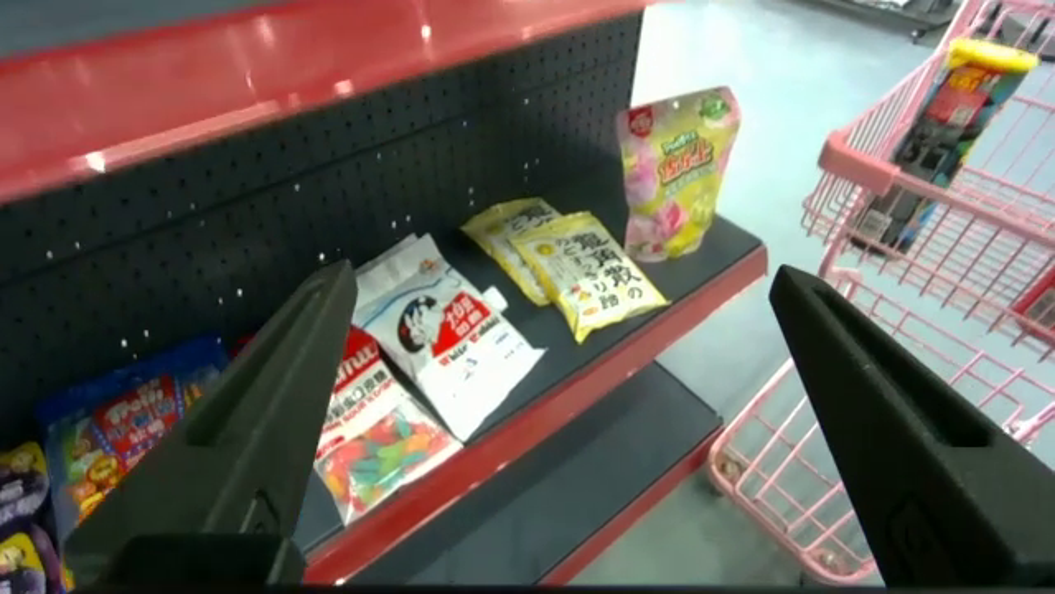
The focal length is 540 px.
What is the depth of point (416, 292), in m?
0.61
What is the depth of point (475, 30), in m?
0.26
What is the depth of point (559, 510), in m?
0.89
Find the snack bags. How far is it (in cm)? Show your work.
Pixel: (437, 329)
Edge pixels: (372, 261), (504, 398)
Span in pixels = √((504 - 372)² + (398 - 261)²) = 190 px
True span ≈ 21.9 cm
Distance = focal length × true span / span in pixels = 540 × 21.9 / 190 = 62.2 cm
